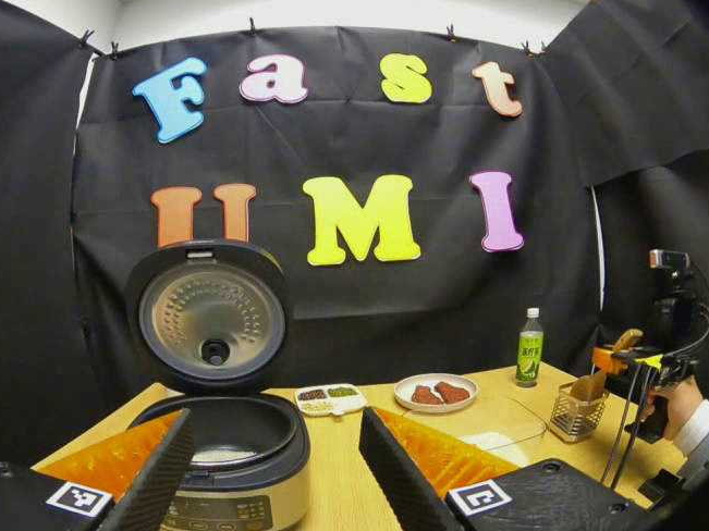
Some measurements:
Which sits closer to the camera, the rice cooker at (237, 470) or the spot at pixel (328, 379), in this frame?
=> the rice cooker at (237, 470)
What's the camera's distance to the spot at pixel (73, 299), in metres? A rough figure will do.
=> about 0.77 metres
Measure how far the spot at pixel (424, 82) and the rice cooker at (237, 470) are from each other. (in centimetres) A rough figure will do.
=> about 132 centimetres
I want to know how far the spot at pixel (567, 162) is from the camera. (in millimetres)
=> about 1106 millimetres
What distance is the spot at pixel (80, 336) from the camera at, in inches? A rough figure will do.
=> about 31 inches
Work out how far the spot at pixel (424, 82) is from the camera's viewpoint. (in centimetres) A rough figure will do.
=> about 108 centimetres
